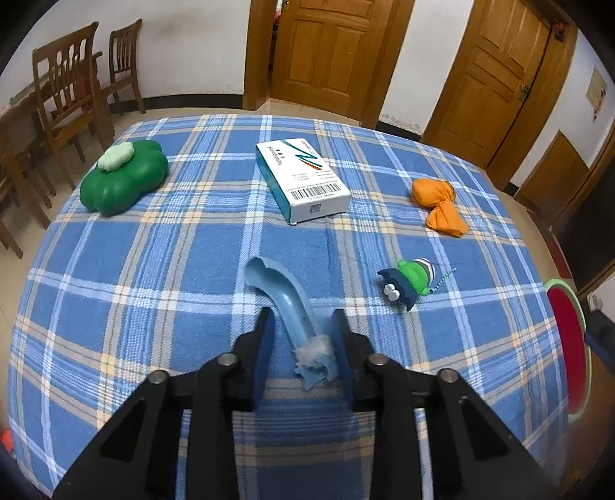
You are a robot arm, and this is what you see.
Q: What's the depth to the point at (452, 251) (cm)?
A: The point at (452, 251) sits about 18.0cm away.
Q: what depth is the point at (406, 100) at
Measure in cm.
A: Close to 124.2cm.
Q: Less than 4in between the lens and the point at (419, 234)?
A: no
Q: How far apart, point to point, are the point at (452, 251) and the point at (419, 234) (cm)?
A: roughly 3.6cm
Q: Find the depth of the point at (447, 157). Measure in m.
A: Around 0.301m.
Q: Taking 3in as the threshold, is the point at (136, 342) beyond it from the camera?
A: yes
